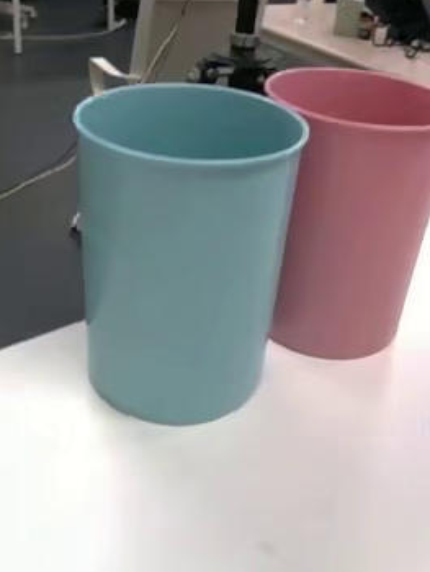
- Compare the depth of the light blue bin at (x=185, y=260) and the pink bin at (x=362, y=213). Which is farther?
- The pink bin is farther.
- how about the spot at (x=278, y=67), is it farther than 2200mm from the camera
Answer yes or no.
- No
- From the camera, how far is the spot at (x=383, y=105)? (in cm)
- 59.4cm.
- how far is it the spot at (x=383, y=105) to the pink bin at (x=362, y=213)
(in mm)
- 154mm or so.
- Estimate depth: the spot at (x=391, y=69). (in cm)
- Somewhere near 192.2cm.
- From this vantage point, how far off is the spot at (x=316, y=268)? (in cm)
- Roughly 53.7cm.
